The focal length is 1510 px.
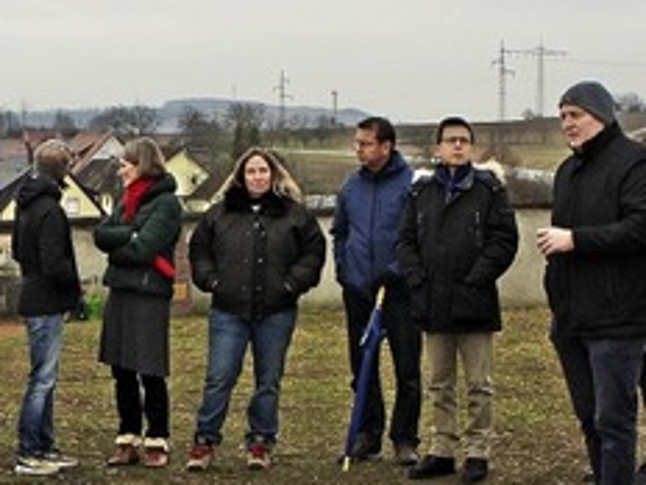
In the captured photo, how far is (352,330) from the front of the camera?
24.1 ft

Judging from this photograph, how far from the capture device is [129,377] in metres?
6.96

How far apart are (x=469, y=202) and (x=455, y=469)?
1.27 meters

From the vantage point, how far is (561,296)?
5.56 meters

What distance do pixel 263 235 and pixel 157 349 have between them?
0.70 metres

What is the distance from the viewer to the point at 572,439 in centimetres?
803

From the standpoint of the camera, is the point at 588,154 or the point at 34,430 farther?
the point at 34,430

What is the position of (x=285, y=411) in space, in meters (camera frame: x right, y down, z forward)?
(-0.23, 1.03, 9.24)

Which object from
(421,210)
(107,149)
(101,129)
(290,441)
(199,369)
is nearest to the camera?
(421,210)

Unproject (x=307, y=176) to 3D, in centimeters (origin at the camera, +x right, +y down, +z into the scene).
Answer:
(-30, -124, 2866)

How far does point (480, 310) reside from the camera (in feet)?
20.9

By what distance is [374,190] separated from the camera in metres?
6.97

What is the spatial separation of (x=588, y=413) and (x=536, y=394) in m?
4.26

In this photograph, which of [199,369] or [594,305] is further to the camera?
[199,369]

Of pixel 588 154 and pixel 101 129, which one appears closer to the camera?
pixel 588 154

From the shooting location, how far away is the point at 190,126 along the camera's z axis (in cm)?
3768

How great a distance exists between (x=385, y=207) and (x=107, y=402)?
3553 mm

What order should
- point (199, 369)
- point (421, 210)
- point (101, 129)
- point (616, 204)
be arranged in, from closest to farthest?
1. point (616, 204)
2. point (421, 210)
3. point (199, 369)
4. point (101, 129)

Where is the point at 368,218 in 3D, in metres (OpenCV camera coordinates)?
(0.21, -0.11, 6.96)

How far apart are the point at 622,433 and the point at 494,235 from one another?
119 centimetres

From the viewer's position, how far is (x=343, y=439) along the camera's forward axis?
26.4 feet

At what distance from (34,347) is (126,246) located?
2.23 feet

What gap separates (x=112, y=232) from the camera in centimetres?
669
